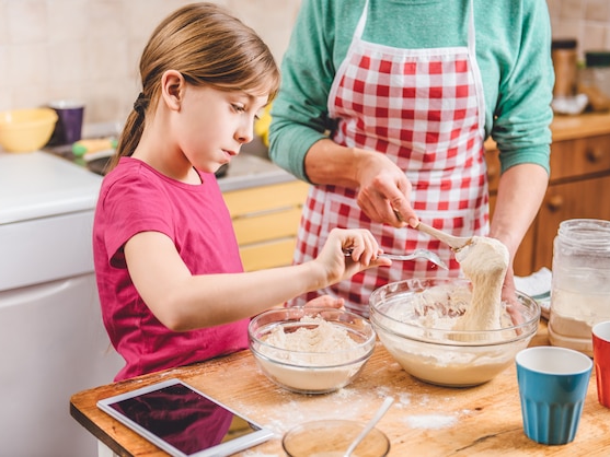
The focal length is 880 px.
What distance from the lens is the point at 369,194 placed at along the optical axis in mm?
1457

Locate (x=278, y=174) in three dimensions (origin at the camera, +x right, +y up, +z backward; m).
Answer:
(-0.08, 0.16, -2.62)

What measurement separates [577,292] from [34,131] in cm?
181

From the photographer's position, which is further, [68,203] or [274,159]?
[68,203]

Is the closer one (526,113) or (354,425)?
(354,425)

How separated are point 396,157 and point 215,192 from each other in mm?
381

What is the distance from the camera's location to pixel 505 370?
130cm

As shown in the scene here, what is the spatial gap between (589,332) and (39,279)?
4.56 ft

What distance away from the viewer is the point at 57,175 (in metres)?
2.43

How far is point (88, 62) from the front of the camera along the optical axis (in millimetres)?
2871

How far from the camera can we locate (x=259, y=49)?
1.36 m

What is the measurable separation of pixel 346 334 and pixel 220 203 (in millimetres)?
363

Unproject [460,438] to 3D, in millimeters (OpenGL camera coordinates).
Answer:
(196, -266, -1115)

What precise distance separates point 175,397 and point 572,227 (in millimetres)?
694

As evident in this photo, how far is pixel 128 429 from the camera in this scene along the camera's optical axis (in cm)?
112

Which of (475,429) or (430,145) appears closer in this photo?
(475,429)

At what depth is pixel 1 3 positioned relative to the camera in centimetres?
266

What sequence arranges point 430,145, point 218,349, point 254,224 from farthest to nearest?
1. point 254,224
2. point 430,145
3. point 218,349

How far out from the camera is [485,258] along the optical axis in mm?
1284

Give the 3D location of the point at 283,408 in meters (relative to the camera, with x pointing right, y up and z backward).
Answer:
(-0.03, -0.24, -1.19)

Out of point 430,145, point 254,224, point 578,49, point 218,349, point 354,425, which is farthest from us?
point 578,49

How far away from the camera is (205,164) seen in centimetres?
137

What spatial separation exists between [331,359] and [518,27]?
781mm
